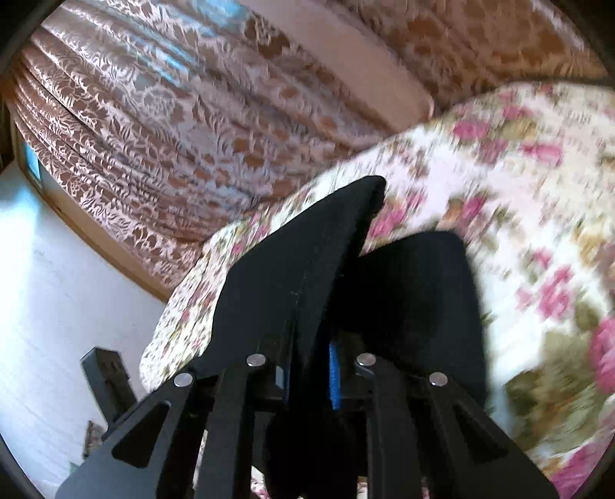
the surface at [369, 59] distance from lens: 27.8 cm
the surface at [250, 374] camera range: 7.2 cm
the surface at [259, 182] z-depth: 58.8 cm
camera distance the surface at [302, 146] minus the surface at [472, 179]: 27.5 cm
the surface at [250, 374]–the surface at [302, 146] distance: 51.6 cm
closer: the surface at [301, 116] or the surface at [439, 206]: the surface at [439, 206]
